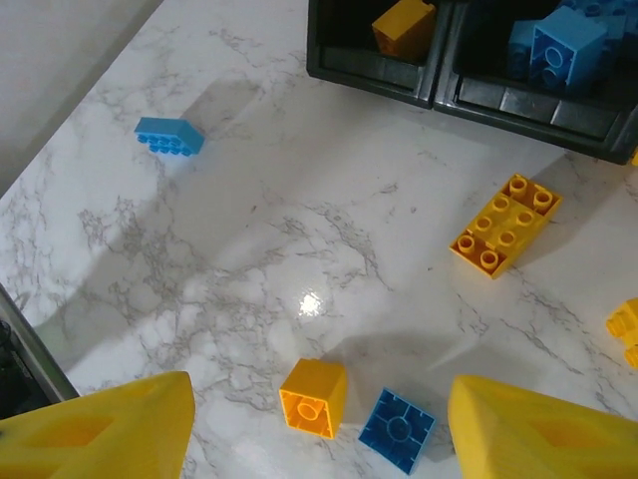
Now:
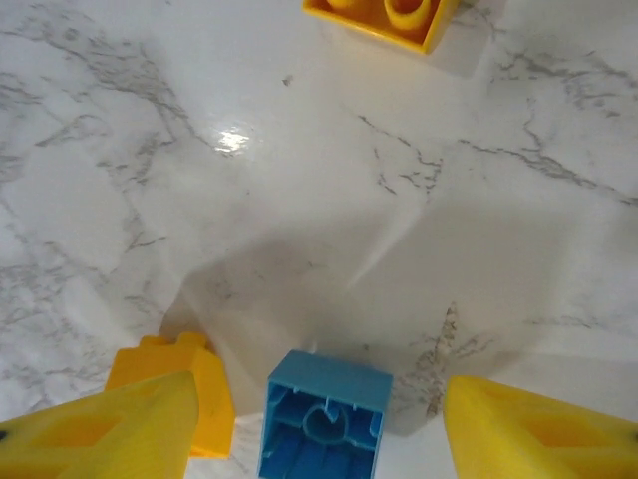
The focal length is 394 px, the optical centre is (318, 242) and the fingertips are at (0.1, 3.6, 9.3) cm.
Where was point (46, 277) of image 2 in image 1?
[266, 314]
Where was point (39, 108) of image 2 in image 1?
[306, 239]
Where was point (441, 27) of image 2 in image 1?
[500, 271]
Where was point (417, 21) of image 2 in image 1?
[491, 266]
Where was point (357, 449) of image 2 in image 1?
[413, 443]
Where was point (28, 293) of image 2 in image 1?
[252, 319]
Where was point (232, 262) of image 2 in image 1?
[373, 338]
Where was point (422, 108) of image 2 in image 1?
[486, 300]
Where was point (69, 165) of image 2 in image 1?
[308, 267]
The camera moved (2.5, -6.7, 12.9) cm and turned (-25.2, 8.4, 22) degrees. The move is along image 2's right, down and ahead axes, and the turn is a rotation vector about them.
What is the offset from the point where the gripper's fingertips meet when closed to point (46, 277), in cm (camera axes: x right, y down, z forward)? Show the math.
Same point in image 1: (266, 314)
Lens distortion: small
Without the rotation = (266, 314) rotated by (25.2, -8.4, -22) degrees = (204, 168)
Disparity in x = 204 - 46 = 158 px
Pixels from centre = 204 - 318 = -114 px
Depth = (focal length * move right - pixels from centre * move ahead) / disparity = (394 * 2.5 - (-114) * 12.9) / 158 = (985 - (-1470.6)) / 158 = 2455.6 / 158 = 15.5 cm
Right of the camera = (x - centre x) * depth / focal length = (46 - 318) * 15.5 / 394 = -10.7 cm
Down from the camera = (y - centre y) * depth / focal length = (277 - 242) * 15.5 / 394 = 1.4 cm
From the fingertips = (right, down, depth) - fingertips = (-10.7, 1.4, 15.5) - (0.1, 3.6, 9.3) = (-10.8, -2.2, 6.2) cm
Between the fingers? no
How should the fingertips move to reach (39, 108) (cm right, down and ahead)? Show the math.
Same point in image 1: (306, 239)
Lens distortion: small
Without the rotation = (306, 239) rotated by (25.2, -8.4, -22) degrees = (207, 74)
Disparity in x = 207 - 39 = 168 px
Pixels from centre = 207 - 318 = -111 px
Depth = (focal length * move right - pixels from centre * move ahead) / disparity = (394 * 2.5 - (-111) * 12.9) / 168 = (985 - (-1431.9)) / 168 = 2416.9 / 168 = 14.4 cm
Right of the camera ~ -10.4 cm
Down from the camera ~ -5.0 cm
From the fingertips = (right, down, depth) - fingertips = (-10.4, -5.0, 14.4) - (0.1, 3.6, 9.3) = (-10.5, -8.6, 5.1) cm
Between the fingers? no
